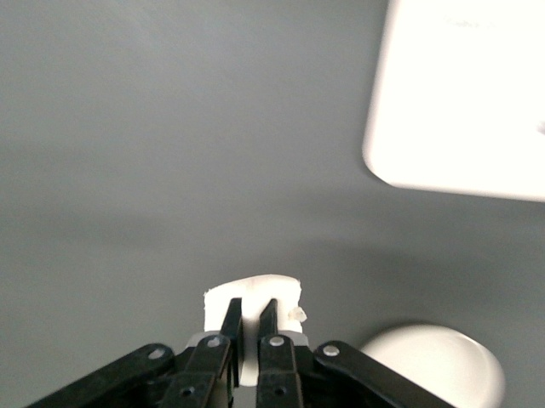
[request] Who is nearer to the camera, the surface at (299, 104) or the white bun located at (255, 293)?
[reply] The white bun located at (255, 293) is closest.
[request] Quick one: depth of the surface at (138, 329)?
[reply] 45.2 cm from the camera.
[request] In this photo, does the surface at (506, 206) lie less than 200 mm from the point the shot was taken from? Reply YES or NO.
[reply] NO.
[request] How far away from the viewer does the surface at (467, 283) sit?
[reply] It's 42.1 cm away.
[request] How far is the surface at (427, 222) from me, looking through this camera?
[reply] 39.8 cm or so.
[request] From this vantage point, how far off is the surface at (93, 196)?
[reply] 39.7 cm or so.
